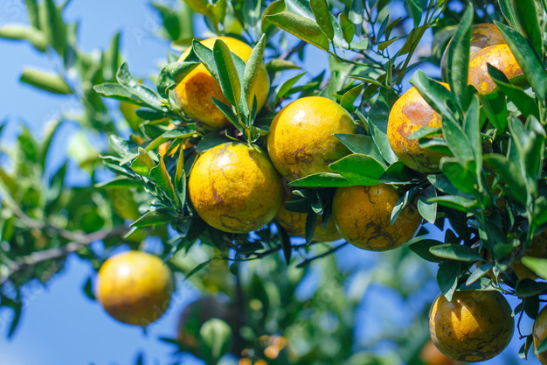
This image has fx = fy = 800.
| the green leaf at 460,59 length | 6.6 cm |
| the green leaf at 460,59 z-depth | 49.7 cm |
